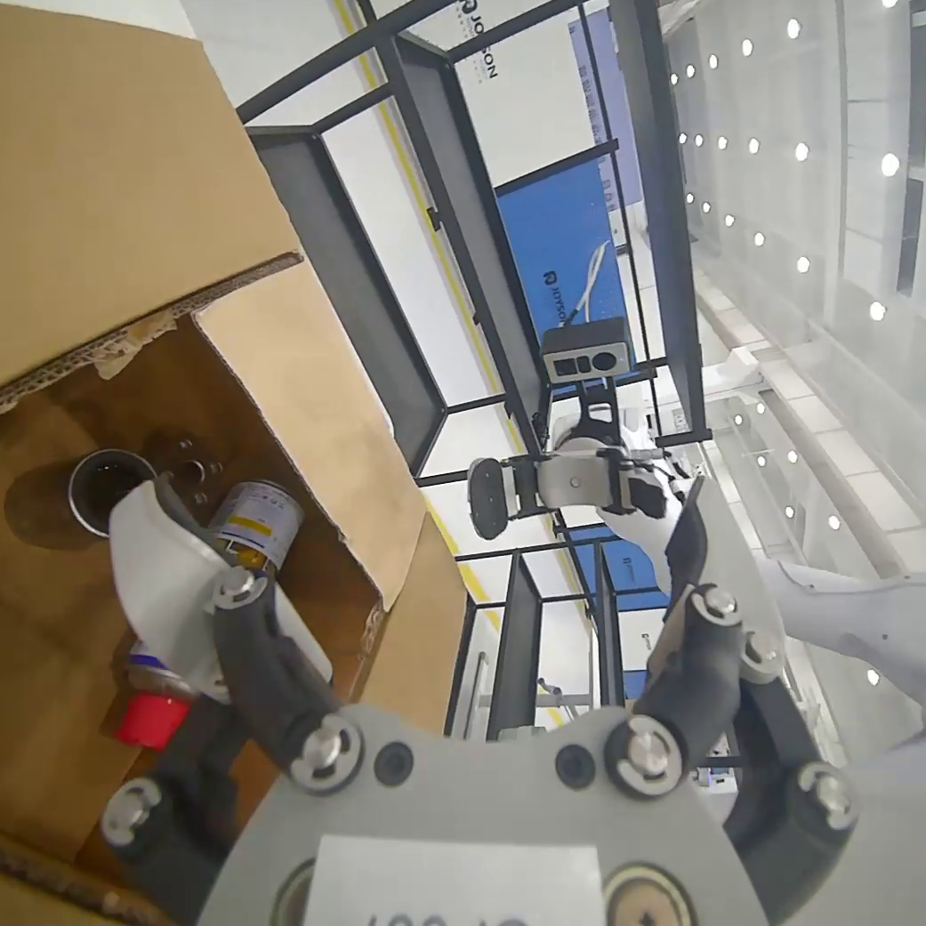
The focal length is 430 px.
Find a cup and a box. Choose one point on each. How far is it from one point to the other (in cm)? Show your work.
Cup: at (108, 488), depth ≈ 23.4 cm
Box: at (76, 165), depth ≈ 15.0 cm
Difference across the image ≈ 14.3 cm
Depth difference = 23.4 - 15.0 = 8.4 cm
Straight-line distance = √(difference across the image² + depth difference²) = √(14.3² + 8.4²) = 16.6 cm
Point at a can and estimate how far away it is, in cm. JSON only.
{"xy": [255, 525], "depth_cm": 32.6}
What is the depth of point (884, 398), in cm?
454.6
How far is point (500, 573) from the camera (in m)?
2.59
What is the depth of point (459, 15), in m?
2.05
